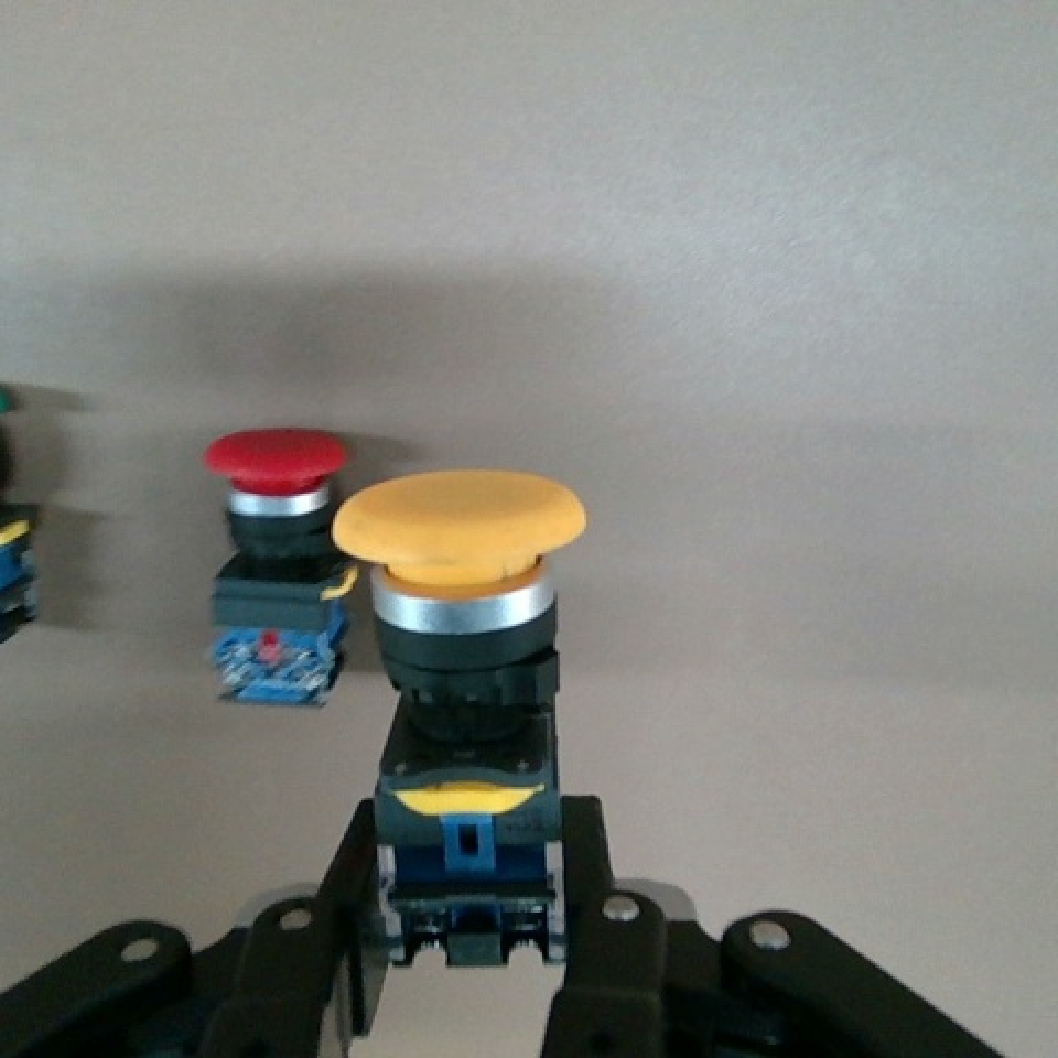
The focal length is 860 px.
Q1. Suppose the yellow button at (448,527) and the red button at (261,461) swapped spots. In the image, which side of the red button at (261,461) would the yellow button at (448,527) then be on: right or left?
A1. left

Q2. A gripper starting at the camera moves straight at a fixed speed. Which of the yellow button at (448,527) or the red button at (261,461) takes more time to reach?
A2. the red button

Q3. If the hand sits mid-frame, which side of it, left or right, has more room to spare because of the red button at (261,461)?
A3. right

